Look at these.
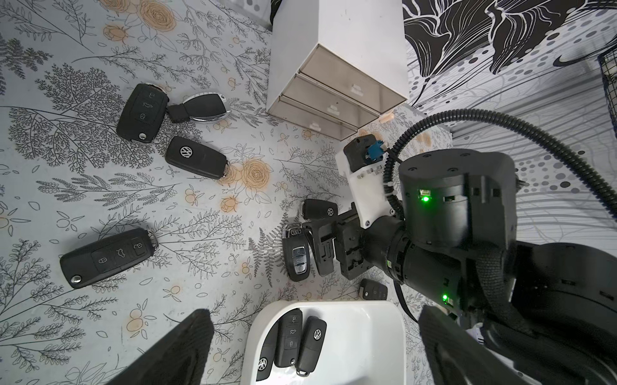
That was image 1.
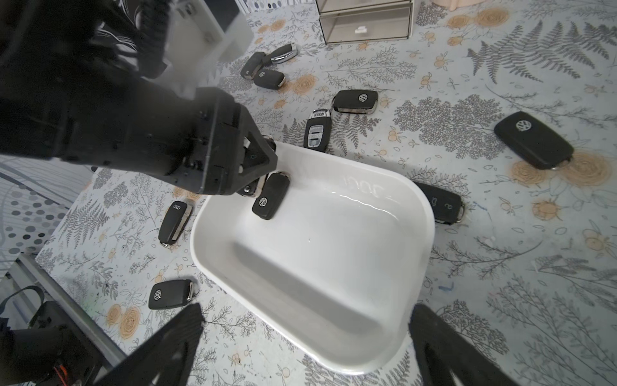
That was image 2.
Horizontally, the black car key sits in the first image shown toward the left.
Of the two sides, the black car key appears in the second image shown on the right.
